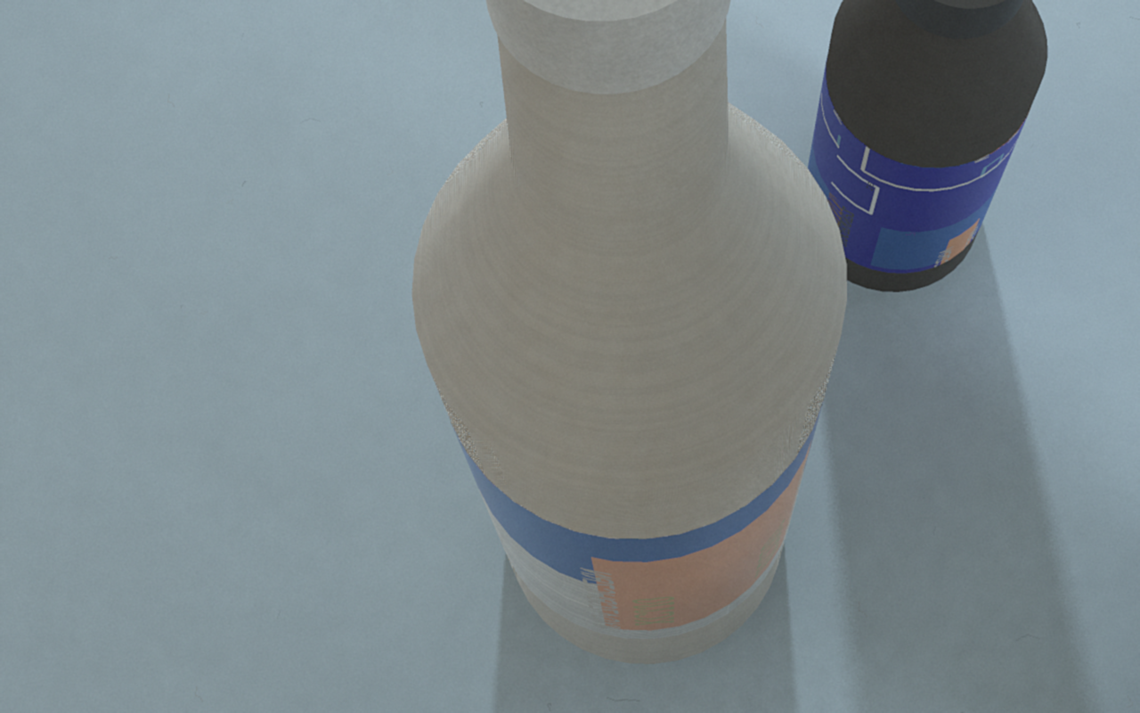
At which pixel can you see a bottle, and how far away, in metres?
[631, 323], 0.260 metres

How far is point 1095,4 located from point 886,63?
0.519 feet

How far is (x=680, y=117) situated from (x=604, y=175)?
0.047 feet

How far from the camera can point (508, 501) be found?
33.3 cm

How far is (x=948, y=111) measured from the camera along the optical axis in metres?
0.398

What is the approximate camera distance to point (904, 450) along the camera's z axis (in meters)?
0.481

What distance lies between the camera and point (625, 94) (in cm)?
20.7

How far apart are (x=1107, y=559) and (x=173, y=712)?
256 mm

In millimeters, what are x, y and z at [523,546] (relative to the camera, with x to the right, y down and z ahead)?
(-10, 41, 372)

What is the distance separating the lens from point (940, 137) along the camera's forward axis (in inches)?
15.88

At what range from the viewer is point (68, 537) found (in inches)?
19.14

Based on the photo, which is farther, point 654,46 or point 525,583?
point 525,583

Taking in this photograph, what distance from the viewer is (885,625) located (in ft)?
1.528

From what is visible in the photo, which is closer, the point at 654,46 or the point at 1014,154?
the point at 654,46

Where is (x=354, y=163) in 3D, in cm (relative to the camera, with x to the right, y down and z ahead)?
(-6.4, -5.8, 51.9)

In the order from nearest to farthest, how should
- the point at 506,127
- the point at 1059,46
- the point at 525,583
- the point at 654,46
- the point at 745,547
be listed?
1. the point at 654,46
2. the point at 506,127
3. the point at 745,547
4. the point at 525,583
5. the point at 1059,46

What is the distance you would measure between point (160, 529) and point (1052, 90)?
28.9 cm

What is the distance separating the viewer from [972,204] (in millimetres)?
447
